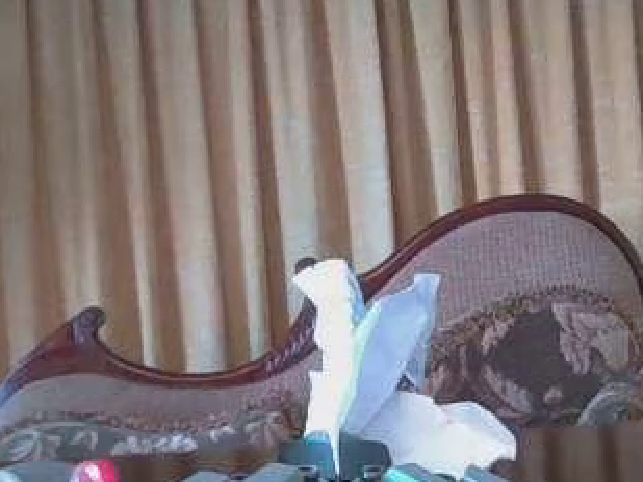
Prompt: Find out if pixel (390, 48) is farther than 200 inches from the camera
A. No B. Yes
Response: A

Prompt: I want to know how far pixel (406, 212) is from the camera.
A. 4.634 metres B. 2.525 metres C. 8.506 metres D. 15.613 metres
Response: B

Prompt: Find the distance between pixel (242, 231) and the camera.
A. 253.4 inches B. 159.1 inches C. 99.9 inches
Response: C

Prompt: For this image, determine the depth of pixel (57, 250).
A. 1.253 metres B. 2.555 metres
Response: B

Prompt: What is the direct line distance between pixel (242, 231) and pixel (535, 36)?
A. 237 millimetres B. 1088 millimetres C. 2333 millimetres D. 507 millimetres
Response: B

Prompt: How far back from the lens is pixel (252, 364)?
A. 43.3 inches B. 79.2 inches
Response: B

